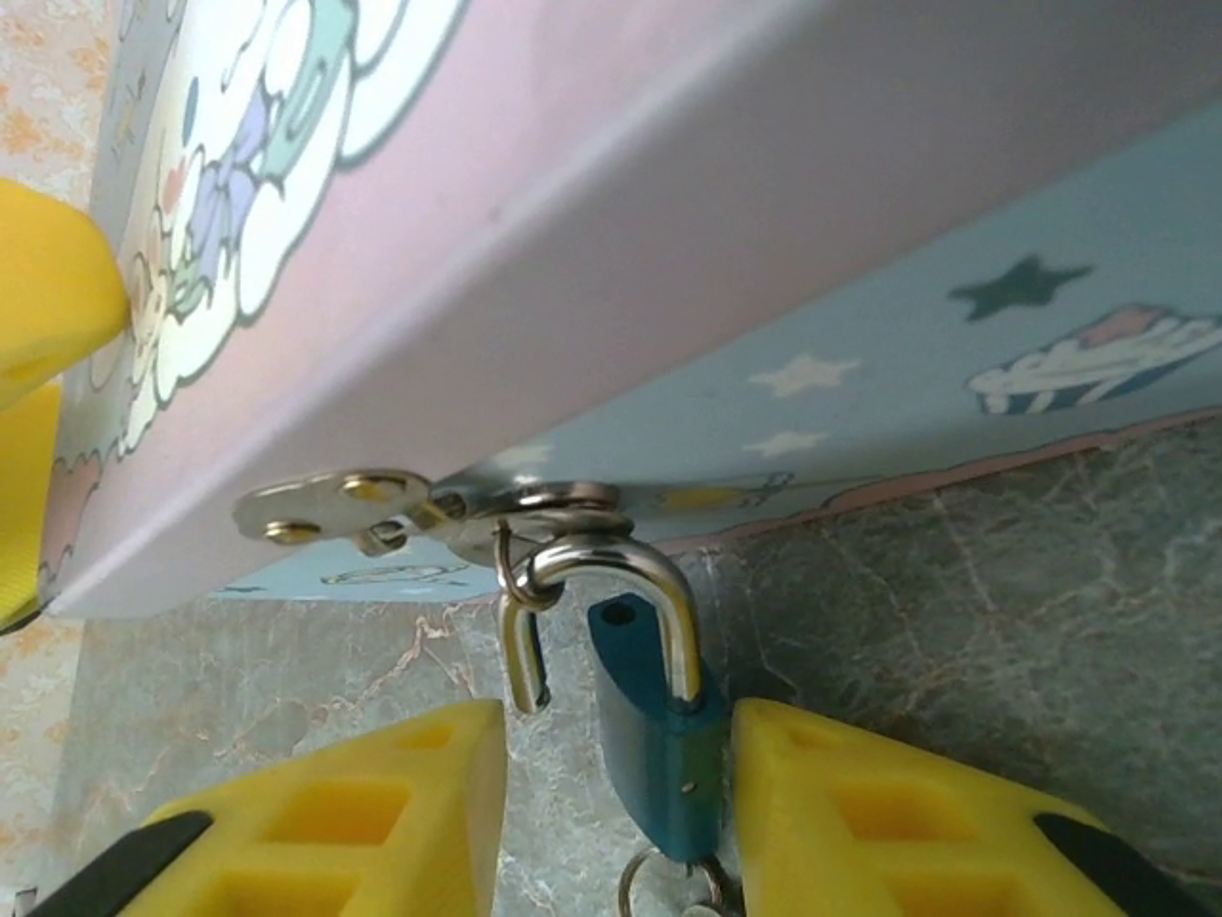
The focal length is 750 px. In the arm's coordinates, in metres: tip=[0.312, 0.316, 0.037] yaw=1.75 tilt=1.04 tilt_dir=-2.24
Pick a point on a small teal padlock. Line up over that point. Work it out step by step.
Small teal padlock: pixel (663, 740)
Going straight down, the gripper lands at: (621, 733)
Error right in the picture ~ 0.007 m
Error up in the picture ~ 0.000 m
Picture right, in the arm's axes = (cos(yaw), sin(yaw)) = (cos(1.75), sin(1.75)) = (-0.178, 0.984)
Picture up, in the arm's axes = (-sin(yaw), cos(yaw)) = (-0.984, -0.178)
Move = error right * picture right + error up * picture up = 0.007 * (-0.178, 0.984) + 0.000 * (-0.984, -0.178) = (-0.001, 0.007) m
New position = tip + move = (0.312, 0.316) + (-0.001, 0.007) = (0.311, 0.323) m
Length of the move = sqrt((-0.001)**2 + 0.007**2) = 0.007 m
Lined up before moving (within 0.02 m)? 0.007 < 0.02, so yes
